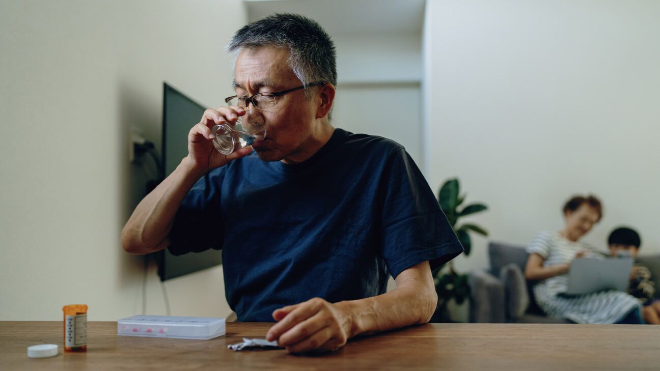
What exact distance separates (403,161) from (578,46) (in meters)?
4.00

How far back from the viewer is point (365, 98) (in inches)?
219

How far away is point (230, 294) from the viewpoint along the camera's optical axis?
1.35 m

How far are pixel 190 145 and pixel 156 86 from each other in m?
1.40

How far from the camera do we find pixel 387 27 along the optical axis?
5.32m

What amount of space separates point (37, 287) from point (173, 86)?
57.8 inches

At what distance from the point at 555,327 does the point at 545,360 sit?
300 millimetres

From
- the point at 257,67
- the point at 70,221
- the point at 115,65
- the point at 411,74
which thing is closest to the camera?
the point at 257,67

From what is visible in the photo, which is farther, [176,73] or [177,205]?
[176,73]

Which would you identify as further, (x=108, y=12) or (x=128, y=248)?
(x=108, y=12)

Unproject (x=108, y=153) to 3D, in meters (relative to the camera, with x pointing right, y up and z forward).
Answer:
(-0.83, 0.12, 2.03)

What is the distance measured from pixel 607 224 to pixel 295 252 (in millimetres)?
3953

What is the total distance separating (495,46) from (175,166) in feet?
10.7

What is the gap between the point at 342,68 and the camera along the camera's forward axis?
5516 millimetres

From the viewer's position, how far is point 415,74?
5.45 m

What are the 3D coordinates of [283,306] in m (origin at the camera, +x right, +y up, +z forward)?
(-0.11, -0.28, 1.25)

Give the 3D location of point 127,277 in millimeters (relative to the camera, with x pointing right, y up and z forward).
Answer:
(-829, -377, 2225)

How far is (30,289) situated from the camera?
59.9 inches

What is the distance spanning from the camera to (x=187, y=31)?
3.04 metres

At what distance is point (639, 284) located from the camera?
376cm

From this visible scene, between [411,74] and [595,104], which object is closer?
[595,104]

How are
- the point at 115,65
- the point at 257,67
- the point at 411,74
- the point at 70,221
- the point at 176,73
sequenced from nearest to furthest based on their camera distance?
the point at 257,67, the point at 70,221, the point at 115,65, the point at 176,73, the point at 411,74

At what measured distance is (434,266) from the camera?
1.22 metres
